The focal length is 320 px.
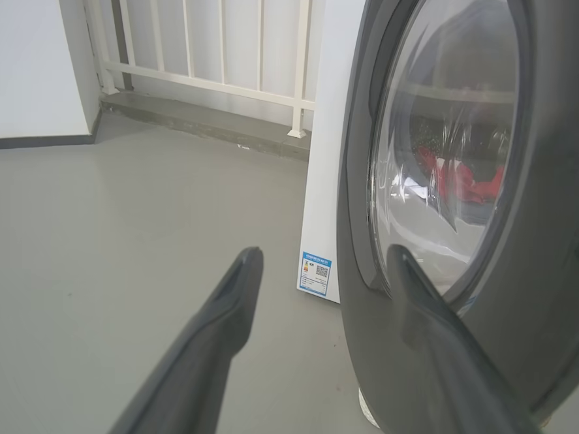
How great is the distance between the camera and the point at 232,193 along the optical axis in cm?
118.8

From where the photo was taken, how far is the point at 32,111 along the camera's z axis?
139.6 centimetres

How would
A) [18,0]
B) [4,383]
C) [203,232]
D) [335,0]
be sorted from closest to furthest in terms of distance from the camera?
[335,0], [4,383], [203,232], [18,0]

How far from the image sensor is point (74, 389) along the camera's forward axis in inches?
22.32

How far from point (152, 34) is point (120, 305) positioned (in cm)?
131.2

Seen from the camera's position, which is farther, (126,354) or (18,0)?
(18,0)

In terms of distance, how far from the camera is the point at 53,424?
0.517 m

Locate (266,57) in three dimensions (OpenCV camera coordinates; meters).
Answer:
(-0.097, -0.680, 1.391)

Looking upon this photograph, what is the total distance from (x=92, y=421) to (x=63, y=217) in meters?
0.684

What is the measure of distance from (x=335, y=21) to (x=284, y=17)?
3.157 feet

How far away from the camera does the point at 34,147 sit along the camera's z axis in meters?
1.447

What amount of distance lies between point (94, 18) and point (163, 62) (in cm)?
36.0

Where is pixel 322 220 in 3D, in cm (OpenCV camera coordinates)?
(7.0, 0.9, 65.1)

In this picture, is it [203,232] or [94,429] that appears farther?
[203,232]

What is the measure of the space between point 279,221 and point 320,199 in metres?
0.433

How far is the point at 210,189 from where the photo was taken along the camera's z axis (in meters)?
1.204

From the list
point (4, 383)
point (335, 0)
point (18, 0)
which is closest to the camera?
point (335, 0)

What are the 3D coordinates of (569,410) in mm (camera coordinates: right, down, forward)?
(552, 384, 538)

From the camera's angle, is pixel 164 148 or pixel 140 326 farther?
pixel 164 148

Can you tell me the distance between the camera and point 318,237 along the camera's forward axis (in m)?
0.675

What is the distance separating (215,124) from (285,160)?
37.8 centimetres

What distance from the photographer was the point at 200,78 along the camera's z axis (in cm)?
152.0

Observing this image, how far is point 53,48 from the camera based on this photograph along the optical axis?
1.318m
